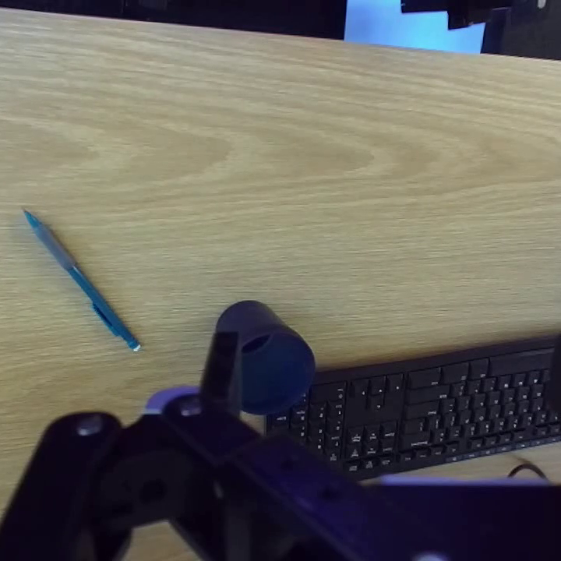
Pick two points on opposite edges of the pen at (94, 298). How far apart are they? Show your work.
Physical span ≈ 14.3 cm
Endpoints: (25, 210), (135, 350)
Span in the image = √((135 - 25)² + (350 - 210)²) = 178 px
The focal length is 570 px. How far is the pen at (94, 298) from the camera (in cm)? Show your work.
Depth = focal length × physical span / span in the image = 570 × 14.3 / 178 = 45.8 cm
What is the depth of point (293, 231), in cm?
49.2
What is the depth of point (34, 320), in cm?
45.8
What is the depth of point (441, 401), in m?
0.586
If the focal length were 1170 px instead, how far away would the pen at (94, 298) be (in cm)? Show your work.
Depth = focal length × physical span / span in the image = 1170 × 14.3 / 178 = 94.0 cm
